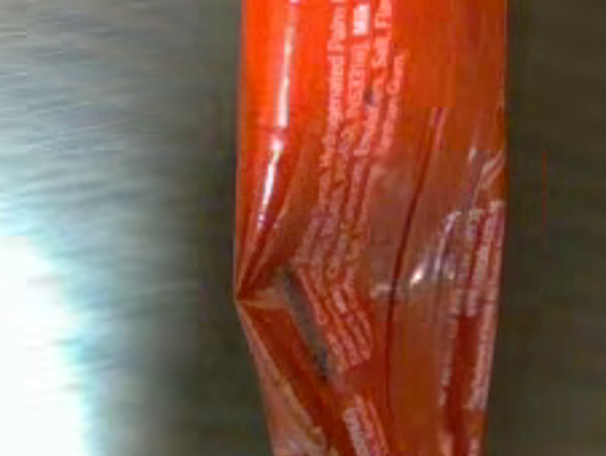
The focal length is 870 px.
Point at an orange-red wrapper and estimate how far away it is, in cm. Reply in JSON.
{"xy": [374, 73], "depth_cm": 7.6}
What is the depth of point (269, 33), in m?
0.08
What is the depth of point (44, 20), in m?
0.08
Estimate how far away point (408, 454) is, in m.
0.08
